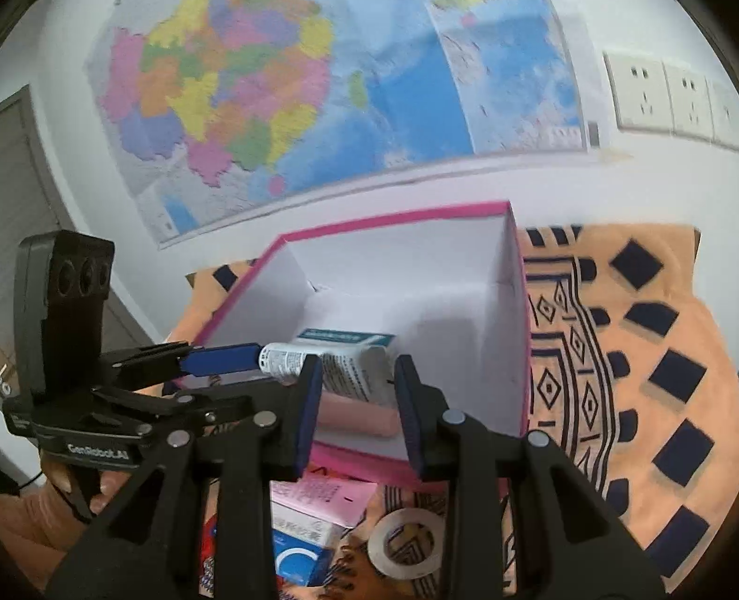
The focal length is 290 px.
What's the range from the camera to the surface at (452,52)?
20.0 cm

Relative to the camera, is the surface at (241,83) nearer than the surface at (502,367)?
no

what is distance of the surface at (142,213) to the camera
57.3 cm

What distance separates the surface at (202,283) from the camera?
54.9 cm

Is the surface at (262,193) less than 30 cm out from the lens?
no

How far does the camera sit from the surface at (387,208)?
35.7 cm

